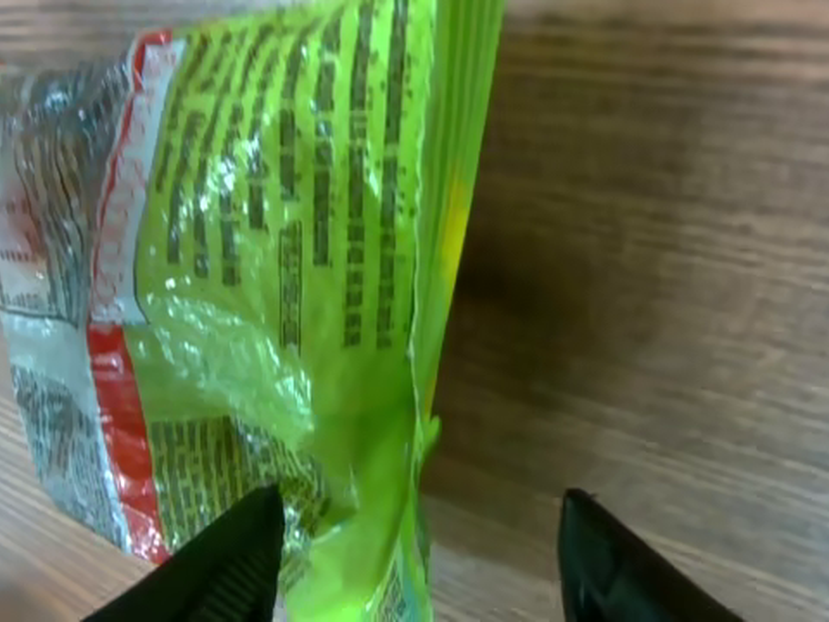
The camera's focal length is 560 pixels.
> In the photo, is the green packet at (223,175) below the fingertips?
no
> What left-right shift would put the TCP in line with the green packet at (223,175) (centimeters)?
left by 2.8 cm
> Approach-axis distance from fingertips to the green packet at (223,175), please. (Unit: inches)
about 0.4 in
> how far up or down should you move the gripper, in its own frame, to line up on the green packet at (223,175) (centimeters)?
up by 5.5 cm
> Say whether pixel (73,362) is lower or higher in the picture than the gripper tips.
higher
